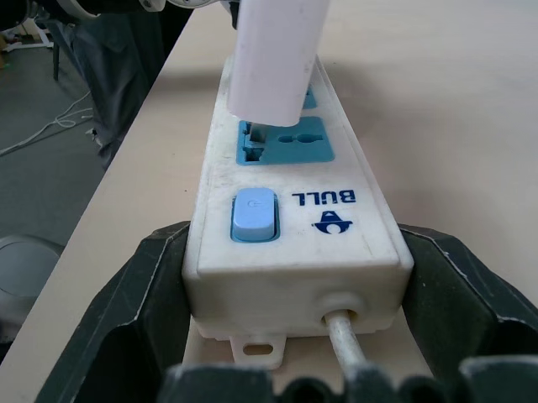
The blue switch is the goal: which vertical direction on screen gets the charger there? down
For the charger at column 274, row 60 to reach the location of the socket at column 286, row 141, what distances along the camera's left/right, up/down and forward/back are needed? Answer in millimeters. 5 to the right, 14 down, 34 forward
